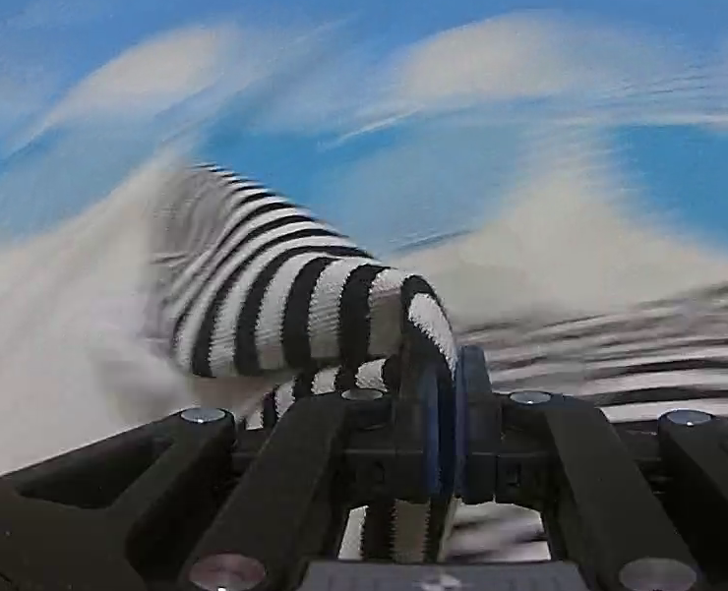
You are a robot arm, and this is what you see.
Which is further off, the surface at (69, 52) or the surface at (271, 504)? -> surface at (69, 52)
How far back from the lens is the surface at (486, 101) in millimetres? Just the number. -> 547
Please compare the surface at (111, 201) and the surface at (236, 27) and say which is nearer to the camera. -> surface at (111, 201)
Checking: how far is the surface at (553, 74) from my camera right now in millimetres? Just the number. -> 566
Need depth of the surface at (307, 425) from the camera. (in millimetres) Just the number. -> 100
